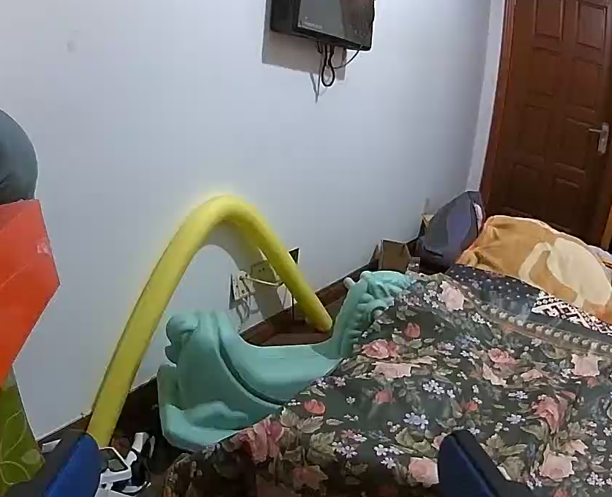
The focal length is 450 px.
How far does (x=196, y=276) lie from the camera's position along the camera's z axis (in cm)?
111.8

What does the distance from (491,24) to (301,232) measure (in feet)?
7.675

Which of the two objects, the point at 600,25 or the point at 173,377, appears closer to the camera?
the point at 173,377

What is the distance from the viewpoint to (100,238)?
85.6 cm

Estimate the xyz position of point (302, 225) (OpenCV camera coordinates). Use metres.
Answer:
(-0.010, -0.077, 1.478)

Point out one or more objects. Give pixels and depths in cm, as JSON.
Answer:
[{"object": "floral bedspread", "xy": [487, 420], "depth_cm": 48.4}, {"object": "teal cloth", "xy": [225, 376], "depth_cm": 90.3}, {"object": "yellow foam tube", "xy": [161, 272], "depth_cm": 98.3}]

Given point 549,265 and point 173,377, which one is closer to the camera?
point 549,265

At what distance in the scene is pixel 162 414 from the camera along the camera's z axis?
0.899 meters

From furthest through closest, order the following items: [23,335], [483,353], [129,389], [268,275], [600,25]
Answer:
1. [600,25]
2. [268,275]
3. [129,389]
4. [483,353]
5. [23,335]

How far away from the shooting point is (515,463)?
39.4 centimetres

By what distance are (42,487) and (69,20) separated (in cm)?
82.9

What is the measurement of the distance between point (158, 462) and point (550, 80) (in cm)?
305.2

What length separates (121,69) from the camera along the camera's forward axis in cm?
78.3

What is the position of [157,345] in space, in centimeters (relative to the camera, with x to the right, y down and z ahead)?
(-36.4, 23.4, 104.1)

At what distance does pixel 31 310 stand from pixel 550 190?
3077 millimetres

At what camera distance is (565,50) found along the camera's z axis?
2421mm

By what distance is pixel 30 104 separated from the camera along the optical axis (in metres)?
0.648

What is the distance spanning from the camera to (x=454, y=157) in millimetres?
2657
